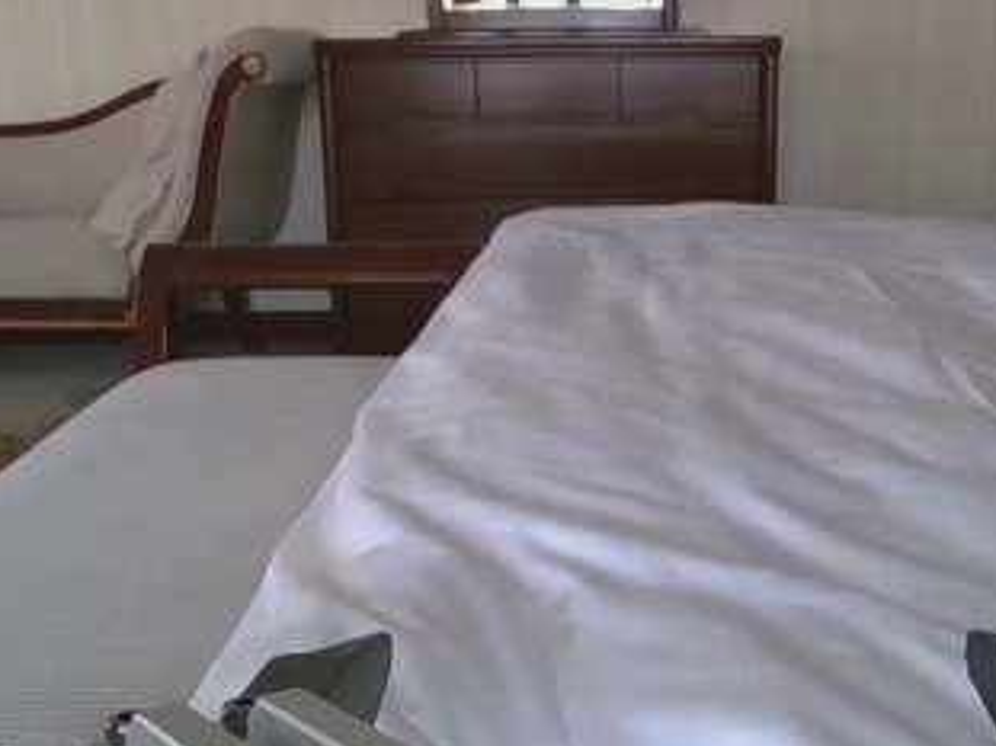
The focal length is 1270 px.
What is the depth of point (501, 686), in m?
0.474
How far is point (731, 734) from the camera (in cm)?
43.6
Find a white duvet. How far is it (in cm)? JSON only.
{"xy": [690, 494], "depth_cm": 67.6}
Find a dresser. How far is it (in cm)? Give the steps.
Position in the image: (456, 129)
Edges: (325, 136), (773, 136)
Span in pixels = 773 − 325 = 448 px
Physical span ≈ 113.4 cm
Depth = focal length × physical span / span in pixels = 1270 × 113.4 / 448 = 321.5 cm
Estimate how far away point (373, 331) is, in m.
3.281
